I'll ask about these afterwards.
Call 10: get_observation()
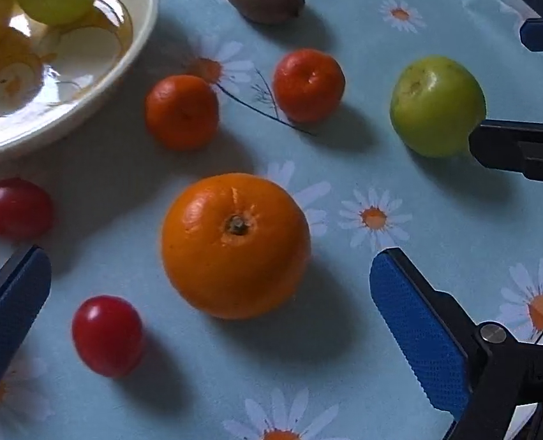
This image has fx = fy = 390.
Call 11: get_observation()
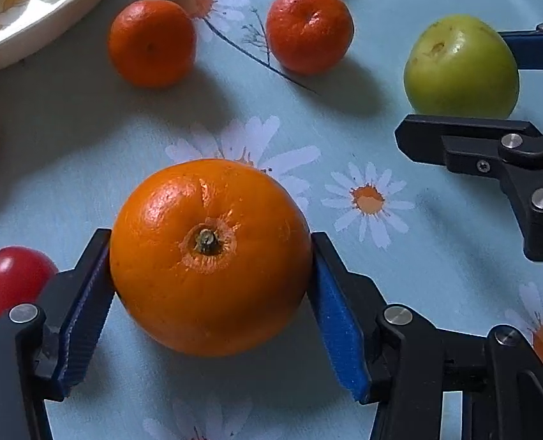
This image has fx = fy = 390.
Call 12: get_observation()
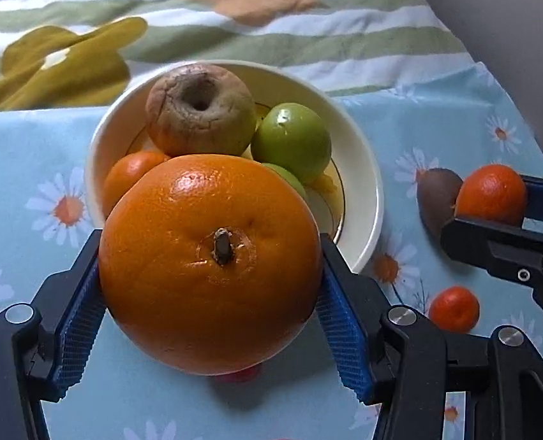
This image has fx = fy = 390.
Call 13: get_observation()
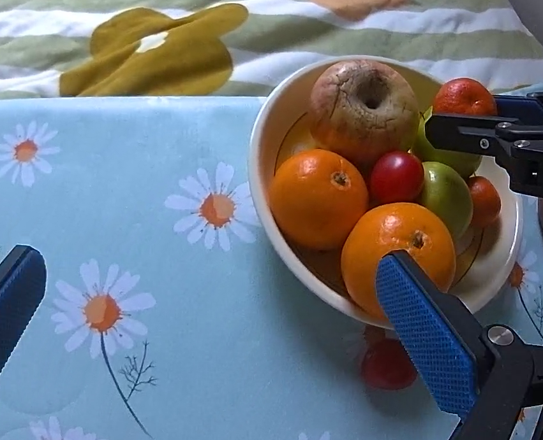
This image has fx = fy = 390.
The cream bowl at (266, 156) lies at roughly 0.24 metres from the camera.
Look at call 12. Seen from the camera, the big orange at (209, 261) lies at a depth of 0.08 metres.
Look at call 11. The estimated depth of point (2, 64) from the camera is 0.13 metres.
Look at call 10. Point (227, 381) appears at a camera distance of 0.15 metres.
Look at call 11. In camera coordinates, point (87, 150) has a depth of 0.14 metres.
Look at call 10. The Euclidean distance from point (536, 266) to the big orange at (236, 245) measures 0.17 metres.
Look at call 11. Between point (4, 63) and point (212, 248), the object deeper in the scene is point (4, 63).
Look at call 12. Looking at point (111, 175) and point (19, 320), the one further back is point (111, 175).
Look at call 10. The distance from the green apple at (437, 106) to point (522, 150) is 0.07 metres.
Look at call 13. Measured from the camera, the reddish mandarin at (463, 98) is 0.19 metres away.
